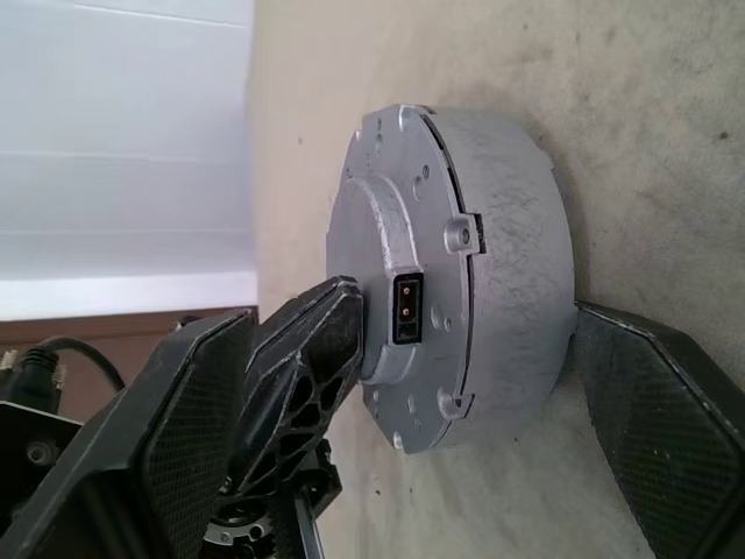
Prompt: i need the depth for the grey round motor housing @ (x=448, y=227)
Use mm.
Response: 92 mm from the camera.

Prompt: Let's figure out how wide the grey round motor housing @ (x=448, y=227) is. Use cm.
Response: Roughly 4.9 cm.

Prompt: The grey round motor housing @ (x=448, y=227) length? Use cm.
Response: Probably 7.5 cm.

